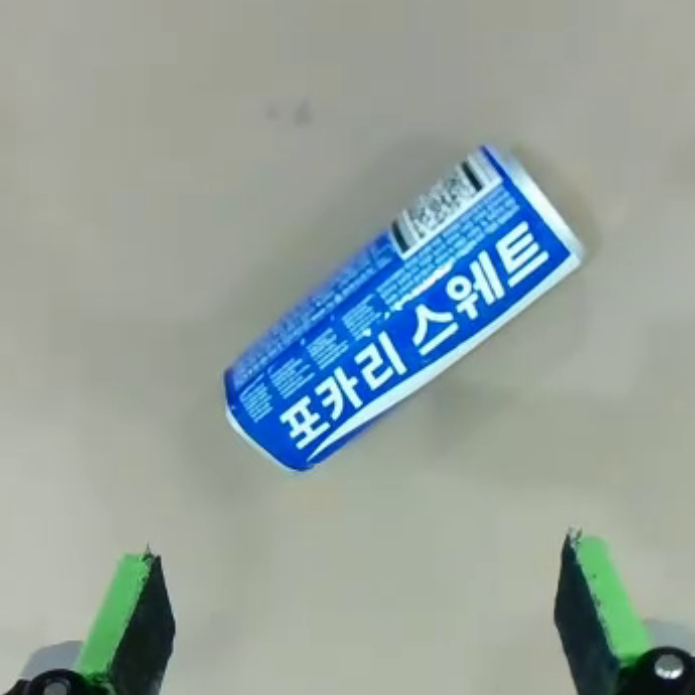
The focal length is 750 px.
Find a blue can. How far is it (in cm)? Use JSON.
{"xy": [480, 246], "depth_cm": 23.0}
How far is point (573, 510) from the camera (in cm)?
27.9
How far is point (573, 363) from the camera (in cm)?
27.1
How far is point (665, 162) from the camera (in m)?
0.25
